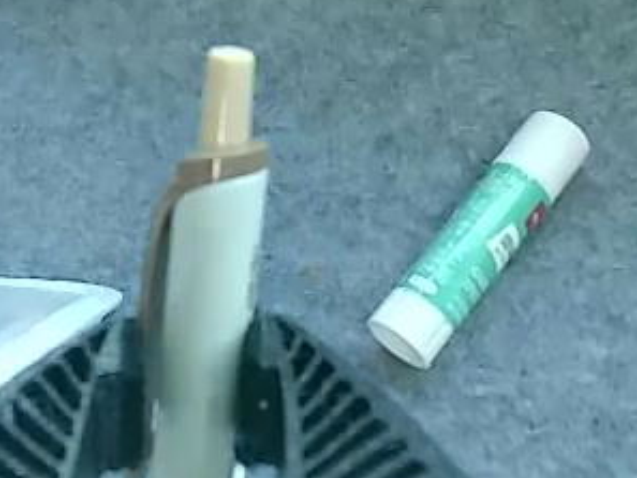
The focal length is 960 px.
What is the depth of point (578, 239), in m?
0.28
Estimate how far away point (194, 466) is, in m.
0.13
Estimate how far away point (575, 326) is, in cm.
26.1
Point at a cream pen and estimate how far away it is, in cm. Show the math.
Position in the image: (202, 266)
Endpoints: (142, 355), (238, 365)
Size in pixels = √((238 - 142)² + (365 - 355)²) = 97 px
Real size ≈ 1.3 cm
Distance = focal length · real size / size in pixels = 960 · 1.3 / 97 = 12.9 cm
